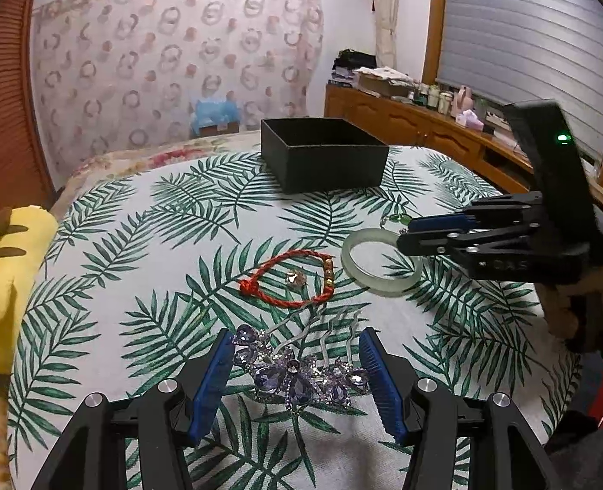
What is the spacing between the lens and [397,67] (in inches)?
70.95

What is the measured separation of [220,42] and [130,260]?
6.940ft

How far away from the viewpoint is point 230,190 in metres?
0.294

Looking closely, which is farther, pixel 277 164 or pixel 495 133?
pixel 495 133

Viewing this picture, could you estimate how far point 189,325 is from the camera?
15.9cm

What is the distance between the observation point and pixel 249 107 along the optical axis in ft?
6.444

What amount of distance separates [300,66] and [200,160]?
206.6 cm

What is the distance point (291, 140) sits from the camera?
0.372 metres

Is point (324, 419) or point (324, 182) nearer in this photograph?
point (324, 419)

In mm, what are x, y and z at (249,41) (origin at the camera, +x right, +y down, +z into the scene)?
(-392, -1606, 1614)

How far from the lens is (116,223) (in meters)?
0.239

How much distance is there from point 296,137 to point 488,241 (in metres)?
0.304

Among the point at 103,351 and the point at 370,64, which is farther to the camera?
the point at 370,64

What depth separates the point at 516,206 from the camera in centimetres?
16.1

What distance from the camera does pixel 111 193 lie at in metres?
0.289

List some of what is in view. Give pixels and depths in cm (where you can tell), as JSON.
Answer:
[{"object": "red cord bracelet", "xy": [287, 281]}, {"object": "counter", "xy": [94, 240], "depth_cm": 21.6}, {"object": "purple jewelled hair comb", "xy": [298, 374], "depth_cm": 9.8}, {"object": "pale green bangle", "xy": [379, 261]}, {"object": "black box", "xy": [324, 153], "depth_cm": 27.1}]

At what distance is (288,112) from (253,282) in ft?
7.388

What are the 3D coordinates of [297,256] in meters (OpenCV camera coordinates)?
(-0.003, 0.009, 0.216)
